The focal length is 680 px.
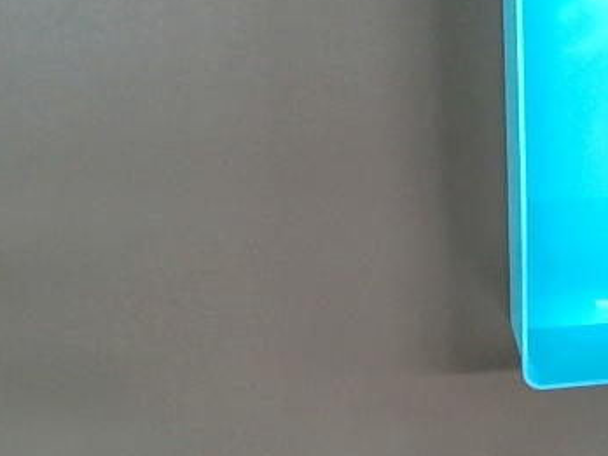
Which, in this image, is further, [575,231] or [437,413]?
[437,413]

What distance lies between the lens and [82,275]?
0.605 metres

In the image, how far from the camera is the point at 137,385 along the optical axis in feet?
2.036

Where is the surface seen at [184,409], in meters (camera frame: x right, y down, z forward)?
(-0.108, 0.166, 0.621)

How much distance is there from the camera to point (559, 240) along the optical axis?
556 millimetres

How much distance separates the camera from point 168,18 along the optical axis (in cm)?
55.6

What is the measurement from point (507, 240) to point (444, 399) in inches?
6.12

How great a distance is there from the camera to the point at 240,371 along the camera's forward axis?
60.8 cm

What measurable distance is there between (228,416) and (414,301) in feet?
0.662

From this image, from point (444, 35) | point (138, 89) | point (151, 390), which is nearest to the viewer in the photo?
point (444, 35)

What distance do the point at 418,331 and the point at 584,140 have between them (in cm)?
21.3

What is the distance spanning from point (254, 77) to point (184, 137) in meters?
0.075

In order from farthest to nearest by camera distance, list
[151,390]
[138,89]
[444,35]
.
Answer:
[151,390]
[138,89]
[444,35]

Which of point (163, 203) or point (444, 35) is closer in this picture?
point (444, 35)

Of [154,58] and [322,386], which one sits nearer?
[154,58]

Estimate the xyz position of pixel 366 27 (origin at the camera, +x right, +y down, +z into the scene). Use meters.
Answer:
(0.050, -0.156, 0.540)

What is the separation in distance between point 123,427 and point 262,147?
0.946ft

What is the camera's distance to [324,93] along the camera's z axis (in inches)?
21.77

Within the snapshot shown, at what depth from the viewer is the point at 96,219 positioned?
1.948ft

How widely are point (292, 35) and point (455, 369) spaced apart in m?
0.313

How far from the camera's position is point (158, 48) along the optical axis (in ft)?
1.839

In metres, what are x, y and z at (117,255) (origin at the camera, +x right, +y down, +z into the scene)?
(-0.156, 0.025, 0.599)

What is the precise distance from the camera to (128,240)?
0.595 meters
